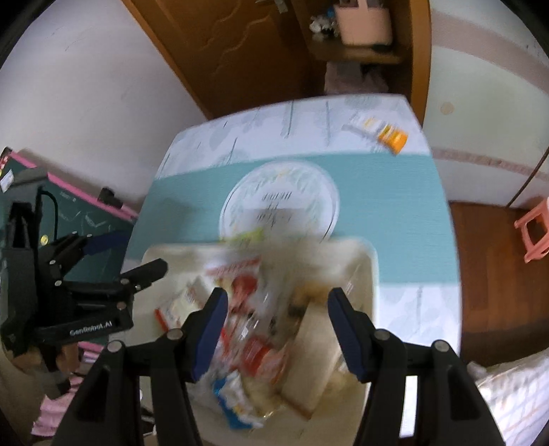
the spot at pixel [332, 87] compared to the spot at pixel [411, 114], nearer: spot at pixel [411, 114]
the spot at pixel [356, 97] compared to the spot at pixel [413, 232], nearer: spot at pixel [413, 232]
the spot at pixel [445, 240] compared to the spot at pixel [423, 130], nearer: spot at pixel [445, 240]
distance from the spot at pixel [413, 232] to the spot at pixel [356, 97] (millimeters): 349
Distance (the spot at pixel [411, 114], the spot at pixel [423, 130]) (millimeters): 323
the spot at pixel [332, 87] to the spot at pixel [445, 240] dist (millimeters): 809
